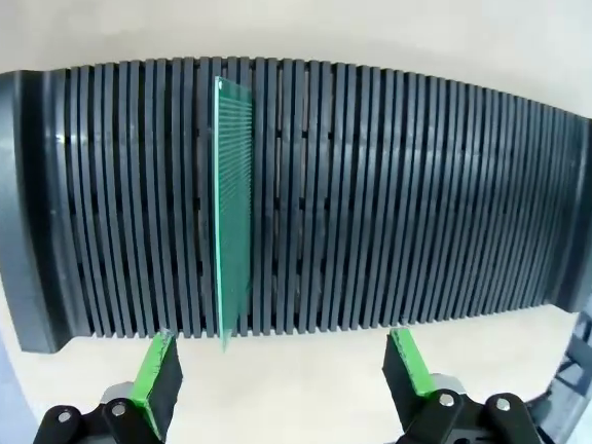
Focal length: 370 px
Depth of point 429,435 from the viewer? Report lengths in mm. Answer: Roughly 81 mm
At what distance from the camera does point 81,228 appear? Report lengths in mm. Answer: Roughly 201 mm
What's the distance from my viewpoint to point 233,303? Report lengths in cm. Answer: Roughly 19.2 cm
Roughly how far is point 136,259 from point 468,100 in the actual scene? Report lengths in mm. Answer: Roughly 243 mm
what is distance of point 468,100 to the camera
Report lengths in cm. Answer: Roughly 22.9 cm
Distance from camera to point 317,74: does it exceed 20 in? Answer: No
